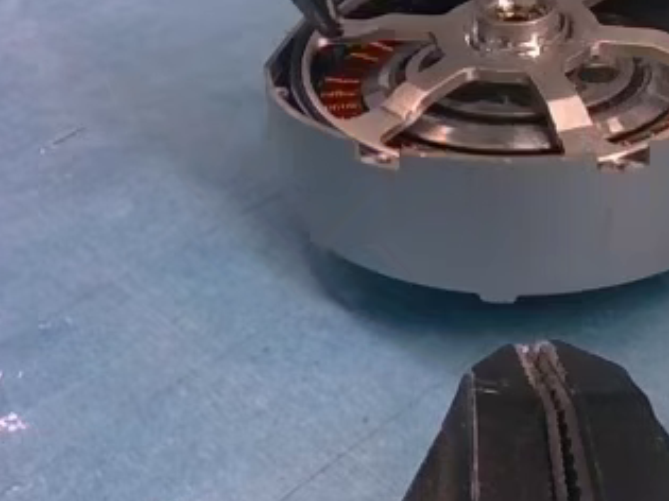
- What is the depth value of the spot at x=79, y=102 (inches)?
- 10.5 inches
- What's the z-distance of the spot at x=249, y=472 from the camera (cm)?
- 13.8 centimetres
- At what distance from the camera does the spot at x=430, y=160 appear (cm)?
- 13.3 centimetres
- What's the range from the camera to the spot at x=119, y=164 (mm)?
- 230 millimetres
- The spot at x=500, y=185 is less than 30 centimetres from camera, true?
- Yes
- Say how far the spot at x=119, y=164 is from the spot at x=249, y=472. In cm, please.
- 11.7 centimetres
